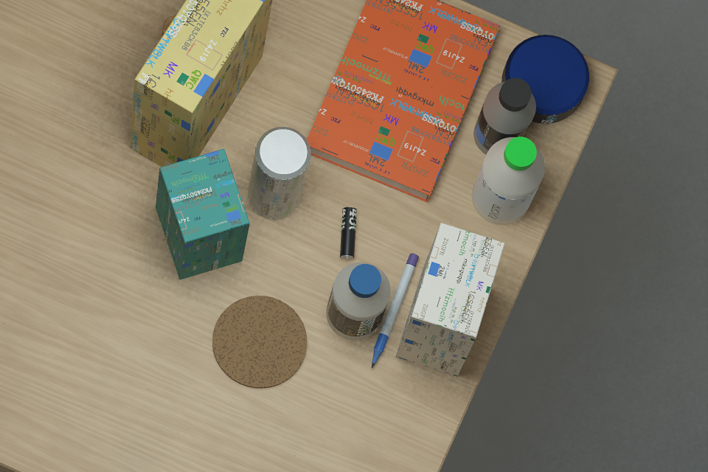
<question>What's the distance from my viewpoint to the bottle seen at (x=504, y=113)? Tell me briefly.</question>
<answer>Depth: 3.10 metres.</answer>
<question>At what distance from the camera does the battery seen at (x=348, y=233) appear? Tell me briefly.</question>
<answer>About 3.14 metres from the camera.</answer>
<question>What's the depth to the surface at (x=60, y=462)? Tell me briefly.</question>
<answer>Close to 3.07 metres.</answer>
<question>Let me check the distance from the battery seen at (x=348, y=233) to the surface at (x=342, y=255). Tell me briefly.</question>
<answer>About 0.02 metres apart.</answer>
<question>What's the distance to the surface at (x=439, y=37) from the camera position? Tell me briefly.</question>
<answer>Close to 3.20 metres.</answer>
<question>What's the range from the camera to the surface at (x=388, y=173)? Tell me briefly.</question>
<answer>Estimated at 3.16 metres.</answer>
